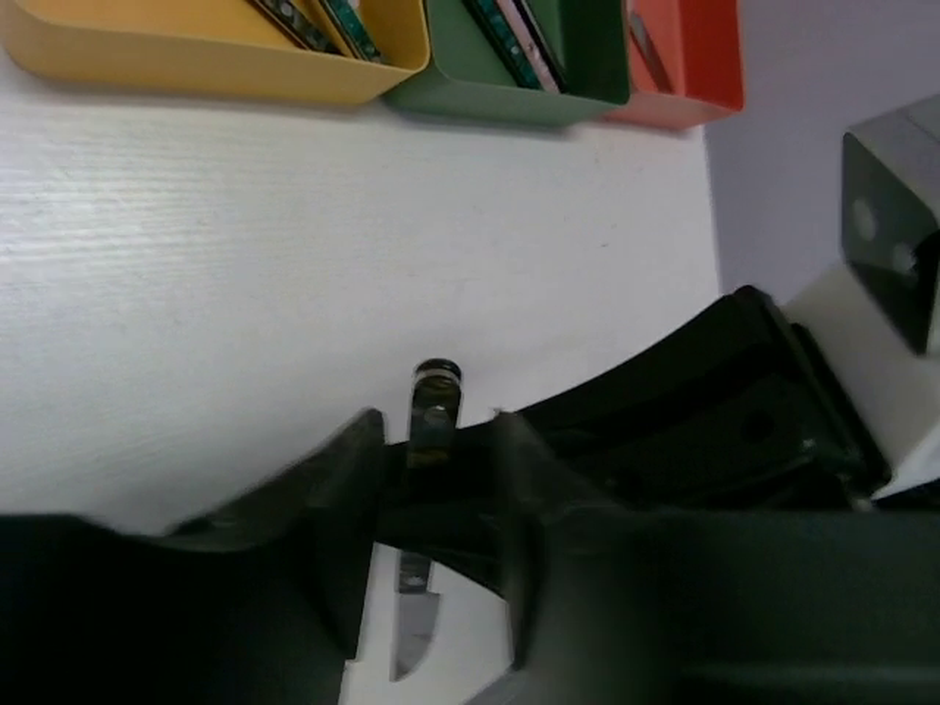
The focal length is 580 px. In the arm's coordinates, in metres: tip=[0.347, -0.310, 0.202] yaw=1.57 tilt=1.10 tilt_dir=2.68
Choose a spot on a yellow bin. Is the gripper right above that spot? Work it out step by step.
Yellow bin: pixel (216, 47)
Where the gripper would land: (438, 423)
Gap right in the image ≈ -0.018 m
Gap up in the image ≈ 0.151 m
Image right, in the arm's axes = (cos(yaw), sin(yaw)) = (cos(1.57), sin(1.57)) = (0.001, 1.000)
Image up, in the arm's axes = (-sin(yaw), cos(yaw)) = (-1.000, 0.001)
Move = gap right * image right + gap up * image up = -0.018 * (0.001, 1.000) + 0.151 * (-1.000, 0.001) = (-0.151, -0.018) m
Goal = tip + move = (0.347, -0.310) + (-0.151, -0.018) = (0.196, -0.328) m
Distance to move = sqrt((-0.151)^2 + (-0.018)^2) = 0.152 m
Lined up (within 0.02 m)? 0.152 >= 0.02, so no
